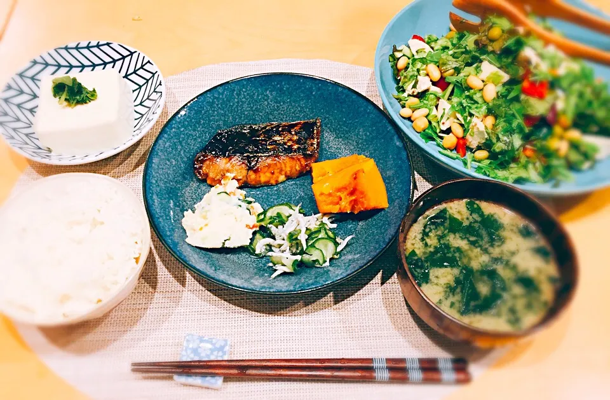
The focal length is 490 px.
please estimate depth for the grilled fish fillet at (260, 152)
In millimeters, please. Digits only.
414
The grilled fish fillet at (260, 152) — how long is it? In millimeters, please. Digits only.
107
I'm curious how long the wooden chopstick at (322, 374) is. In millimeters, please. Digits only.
218
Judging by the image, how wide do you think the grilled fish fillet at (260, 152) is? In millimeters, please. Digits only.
51
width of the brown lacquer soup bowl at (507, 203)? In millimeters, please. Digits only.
99
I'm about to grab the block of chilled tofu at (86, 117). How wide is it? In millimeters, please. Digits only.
67
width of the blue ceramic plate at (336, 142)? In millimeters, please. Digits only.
218
